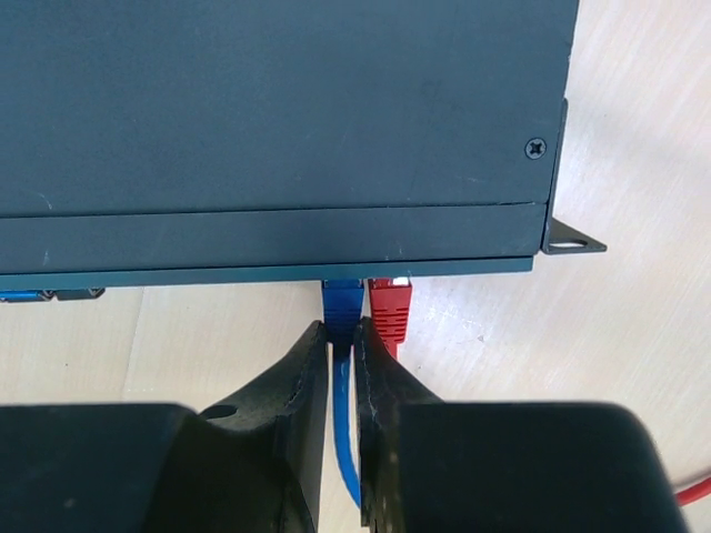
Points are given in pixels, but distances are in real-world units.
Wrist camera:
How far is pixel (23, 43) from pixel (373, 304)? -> My estimate is 11.7 centimetres.
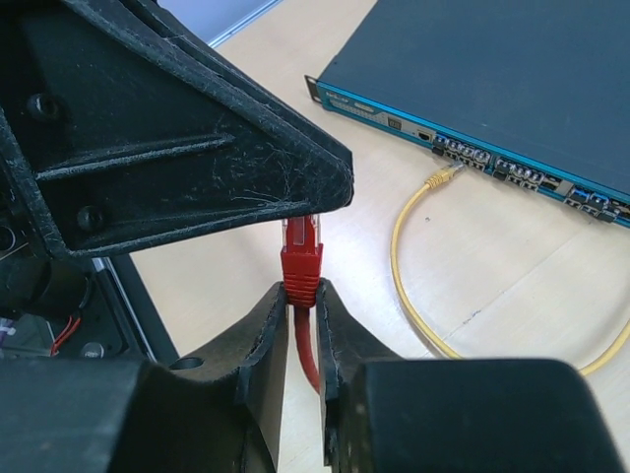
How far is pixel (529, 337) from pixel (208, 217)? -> My estimate is 31.9 centimetres.
